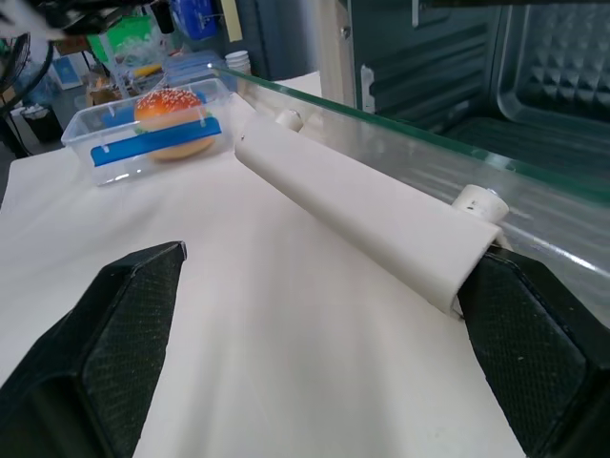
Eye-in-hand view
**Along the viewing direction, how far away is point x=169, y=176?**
~17.9 inches

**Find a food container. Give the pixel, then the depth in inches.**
x=144, y=135, 17.1 inches

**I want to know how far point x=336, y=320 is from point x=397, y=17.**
~8.2 inches

